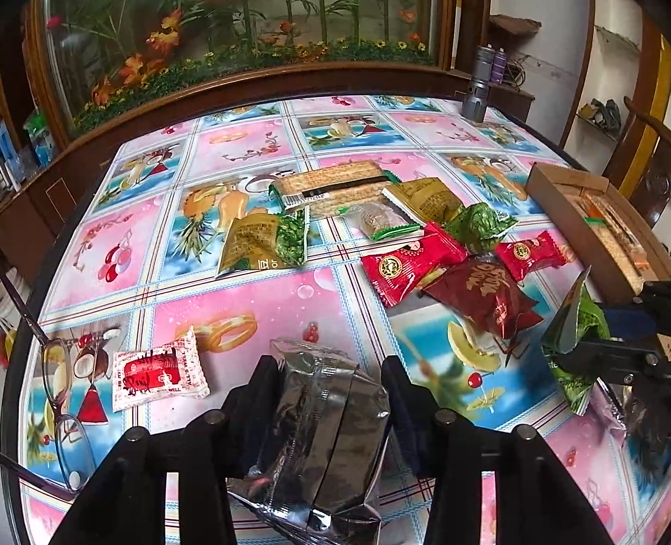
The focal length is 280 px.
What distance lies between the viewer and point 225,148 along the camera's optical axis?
0.317 metres

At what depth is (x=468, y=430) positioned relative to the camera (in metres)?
0.067

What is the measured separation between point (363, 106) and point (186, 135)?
0.947 feet

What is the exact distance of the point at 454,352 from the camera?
144mm

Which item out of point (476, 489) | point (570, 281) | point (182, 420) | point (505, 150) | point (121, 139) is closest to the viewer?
point (476, 489)

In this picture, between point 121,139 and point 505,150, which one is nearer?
point 505,150

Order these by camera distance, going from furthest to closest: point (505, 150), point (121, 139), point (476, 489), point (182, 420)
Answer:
point (121, 139) → point (505, 150) → point (182, 420) → point (476, 489)

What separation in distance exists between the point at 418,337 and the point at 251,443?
4.26 inches

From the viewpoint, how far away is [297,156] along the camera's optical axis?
0.285 m

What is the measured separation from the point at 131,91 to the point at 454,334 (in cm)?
130.2

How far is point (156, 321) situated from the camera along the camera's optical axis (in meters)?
0.156

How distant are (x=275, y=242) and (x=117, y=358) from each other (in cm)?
12.3

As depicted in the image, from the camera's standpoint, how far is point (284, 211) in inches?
7.92

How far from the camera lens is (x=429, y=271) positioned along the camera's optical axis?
16.4 centimetres

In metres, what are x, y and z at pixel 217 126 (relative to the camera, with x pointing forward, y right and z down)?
(0.358, -0.177, -0.227)

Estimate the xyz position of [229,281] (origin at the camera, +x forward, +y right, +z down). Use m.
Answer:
(0.176, -0.070, 0.005)

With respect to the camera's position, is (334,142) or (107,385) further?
(334,142)

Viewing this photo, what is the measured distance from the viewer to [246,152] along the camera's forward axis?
30.4 centimetres

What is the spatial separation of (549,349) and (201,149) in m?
0.409

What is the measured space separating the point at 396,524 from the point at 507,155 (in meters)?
0.437

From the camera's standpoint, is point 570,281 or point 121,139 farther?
point 121,139

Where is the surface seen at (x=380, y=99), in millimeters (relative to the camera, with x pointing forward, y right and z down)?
(433, 83, -315)

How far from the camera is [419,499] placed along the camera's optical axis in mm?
94
